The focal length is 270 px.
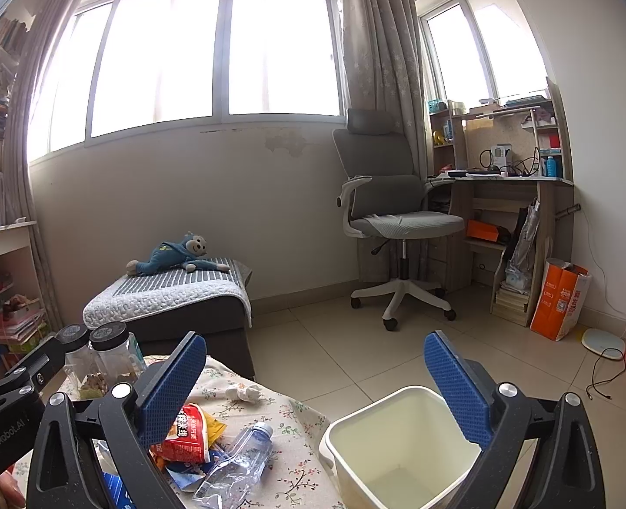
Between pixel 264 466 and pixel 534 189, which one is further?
pixel 534 189

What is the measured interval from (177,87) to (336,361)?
61.74 inches

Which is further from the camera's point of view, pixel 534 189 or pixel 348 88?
pixel 348 88

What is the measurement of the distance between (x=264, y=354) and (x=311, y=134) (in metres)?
1.170

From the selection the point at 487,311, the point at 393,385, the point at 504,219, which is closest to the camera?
the point at 393,385

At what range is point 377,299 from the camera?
1541 millimetres

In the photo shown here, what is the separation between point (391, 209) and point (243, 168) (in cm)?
81.4

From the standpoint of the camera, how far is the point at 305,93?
4.608 feet

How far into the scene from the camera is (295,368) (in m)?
0.960

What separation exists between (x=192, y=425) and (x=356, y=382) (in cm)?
65.6

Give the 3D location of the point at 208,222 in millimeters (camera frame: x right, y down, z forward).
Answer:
(-536, -167, 1296)

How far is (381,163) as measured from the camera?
141.3 cm

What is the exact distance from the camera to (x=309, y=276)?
5.128 ft

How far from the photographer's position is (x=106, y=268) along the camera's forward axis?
1.108 meters

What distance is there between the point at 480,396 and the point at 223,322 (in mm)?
788

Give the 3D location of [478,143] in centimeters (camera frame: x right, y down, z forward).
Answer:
(111.0, -75.2, 144.4)

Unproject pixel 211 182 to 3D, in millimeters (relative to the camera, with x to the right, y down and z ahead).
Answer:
(-516, -365, 1267)

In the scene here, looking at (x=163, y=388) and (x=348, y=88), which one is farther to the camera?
(x=348, y=88)

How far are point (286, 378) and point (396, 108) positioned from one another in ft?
5.266

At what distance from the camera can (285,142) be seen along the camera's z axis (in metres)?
1.376

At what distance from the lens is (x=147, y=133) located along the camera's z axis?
1.086m

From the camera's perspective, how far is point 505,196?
126.2 cm

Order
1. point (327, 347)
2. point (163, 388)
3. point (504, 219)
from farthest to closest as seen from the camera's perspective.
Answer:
point (504, 219) → point (327, 347) → point (163, 388)
